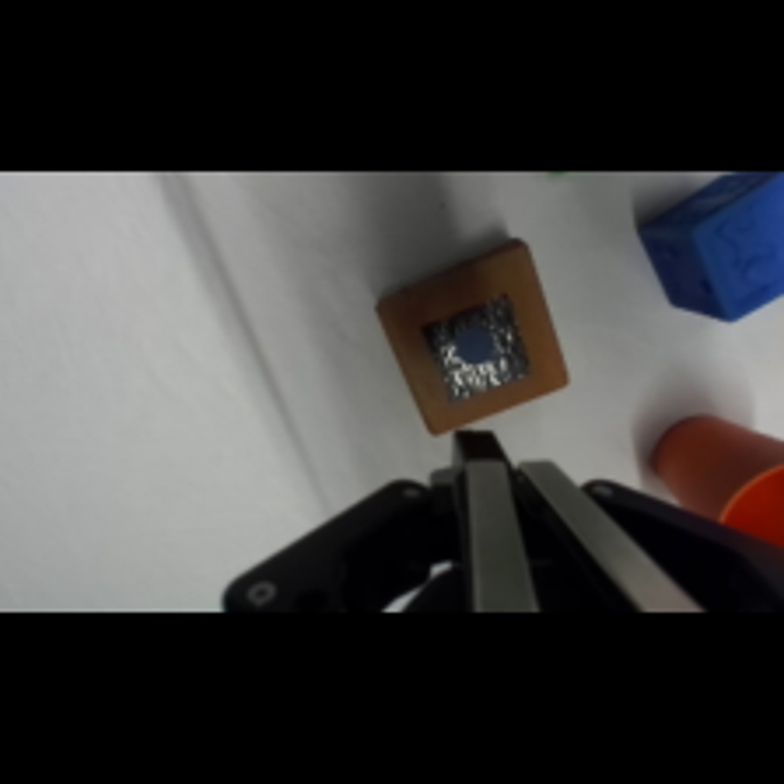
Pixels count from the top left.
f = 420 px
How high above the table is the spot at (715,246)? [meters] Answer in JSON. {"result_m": 0.048}
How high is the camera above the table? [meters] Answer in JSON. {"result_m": 0.279}
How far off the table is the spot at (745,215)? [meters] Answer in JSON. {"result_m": 0.048}
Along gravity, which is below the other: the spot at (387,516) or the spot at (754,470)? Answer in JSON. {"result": "spot at (754,470)"}
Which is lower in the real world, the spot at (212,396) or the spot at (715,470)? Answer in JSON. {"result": "spot at (212,396)"}
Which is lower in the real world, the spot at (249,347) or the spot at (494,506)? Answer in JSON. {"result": "spot at (249,347)"}
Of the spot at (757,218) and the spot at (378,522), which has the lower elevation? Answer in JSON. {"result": "spot at (757,218)"}
